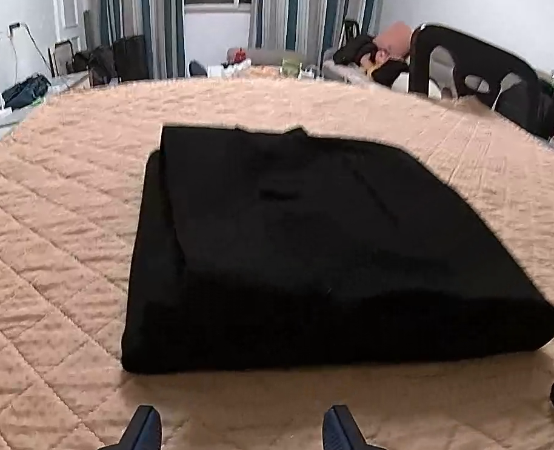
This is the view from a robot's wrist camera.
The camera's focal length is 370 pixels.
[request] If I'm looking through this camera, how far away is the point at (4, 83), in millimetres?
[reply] 1806 mm
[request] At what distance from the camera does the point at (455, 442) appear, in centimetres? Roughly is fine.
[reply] 12 cm
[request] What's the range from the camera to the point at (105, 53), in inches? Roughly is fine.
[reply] 125 in
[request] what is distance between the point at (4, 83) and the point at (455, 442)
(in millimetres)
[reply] 2666 mm
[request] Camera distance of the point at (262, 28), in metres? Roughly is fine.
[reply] 3.92 m
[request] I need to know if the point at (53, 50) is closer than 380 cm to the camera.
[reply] Yes
